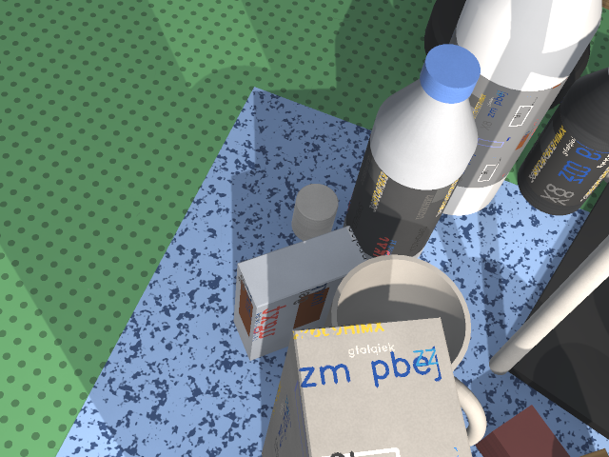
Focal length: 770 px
Query: Which is closer to where the photo was taken from, the box at (291, 288) or the point at (355, 117)?
Result: the box at (291, 288)
Query: Which is closer to where the photo was taken from, the point at (512, 57) or the point at (491, 369)?
Result: the point at (512, 57)
Query: Which is closer to where the photo was taken from, the point at (456, 21) or the bottle at (590, 132)?
Result: the bottle at (590, 132)
Query: Which is closer to where the photo was taken from, the point at (115, 319) or the point at (326, 424)?
Result: the point at (326, 424)
Query: Which is closer to where the photo was taken from, the cylinder at (314, 211) or the point at (600, 58)?
Result: the cylinder at (314, 211)
Query: How far is it from the bottle at (590, 132) over to the cylinder at (314, 211)? Roughly is fine.
Result: 192 mm
Query: how far between the point at (355, 117) and the box at (291, 288)
Roughly is fine.
Result: 222 mm
